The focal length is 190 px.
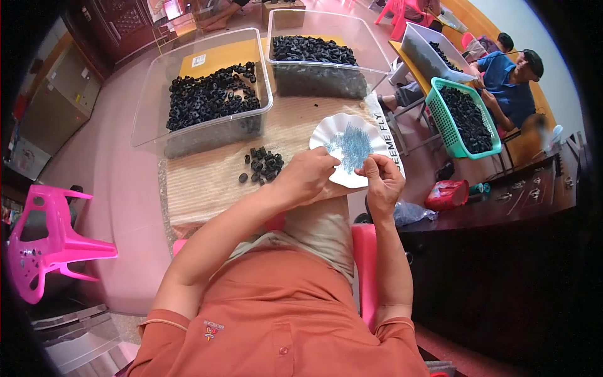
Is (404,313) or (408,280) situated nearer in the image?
(404,313)

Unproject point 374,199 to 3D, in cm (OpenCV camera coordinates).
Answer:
(13.8, 1.4, 32.3)

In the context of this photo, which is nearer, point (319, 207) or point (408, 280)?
point (408, 280)

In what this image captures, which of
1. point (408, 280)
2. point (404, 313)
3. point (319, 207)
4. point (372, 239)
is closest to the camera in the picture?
point (404, 313)

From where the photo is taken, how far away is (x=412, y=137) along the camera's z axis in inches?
41.01

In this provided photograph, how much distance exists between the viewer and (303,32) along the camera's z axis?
4.469ft

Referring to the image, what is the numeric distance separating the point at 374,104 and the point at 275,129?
29.9cm

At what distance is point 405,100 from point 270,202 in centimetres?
109.1

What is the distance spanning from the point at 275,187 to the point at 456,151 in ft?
1.853

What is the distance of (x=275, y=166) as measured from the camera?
41.9 centimetres

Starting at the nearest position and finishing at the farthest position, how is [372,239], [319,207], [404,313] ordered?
[404,313] → [372,239] → [319,207]

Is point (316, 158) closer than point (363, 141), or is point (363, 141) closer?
point (316, 158)

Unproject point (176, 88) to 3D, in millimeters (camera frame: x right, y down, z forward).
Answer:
(-353, -300, 423)

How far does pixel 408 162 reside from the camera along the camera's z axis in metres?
1.036

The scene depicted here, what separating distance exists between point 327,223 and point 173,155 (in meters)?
0.406

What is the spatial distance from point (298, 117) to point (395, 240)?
0.360 m

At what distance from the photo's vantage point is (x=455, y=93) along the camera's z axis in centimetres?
48.1

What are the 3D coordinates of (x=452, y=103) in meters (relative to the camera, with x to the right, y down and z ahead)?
(0.558, -0.317, 0.470)

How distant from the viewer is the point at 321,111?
46.5 centimetres

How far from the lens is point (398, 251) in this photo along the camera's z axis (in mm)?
333

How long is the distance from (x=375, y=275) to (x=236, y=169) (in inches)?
15.80

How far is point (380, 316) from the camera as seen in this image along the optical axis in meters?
0.329

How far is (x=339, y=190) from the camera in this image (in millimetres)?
428
